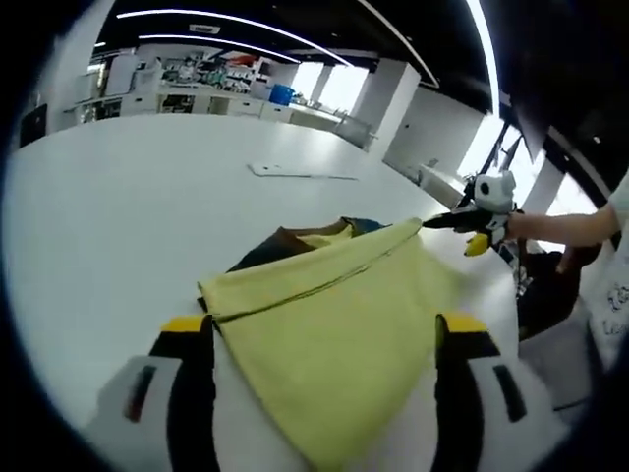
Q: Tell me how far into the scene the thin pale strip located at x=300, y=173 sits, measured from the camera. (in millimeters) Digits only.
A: 426
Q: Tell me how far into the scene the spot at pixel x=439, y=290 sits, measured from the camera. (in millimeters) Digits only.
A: 267
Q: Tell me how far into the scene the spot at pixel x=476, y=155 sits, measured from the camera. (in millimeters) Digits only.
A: 3619
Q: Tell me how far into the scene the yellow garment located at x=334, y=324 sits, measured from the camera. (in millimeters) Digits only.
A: 169
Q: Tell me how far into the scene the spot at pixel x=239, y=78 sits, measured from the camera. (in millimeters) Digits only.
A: 4493
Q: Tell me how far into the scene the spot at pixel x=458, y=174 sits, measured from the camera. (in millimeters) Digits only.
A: 4023
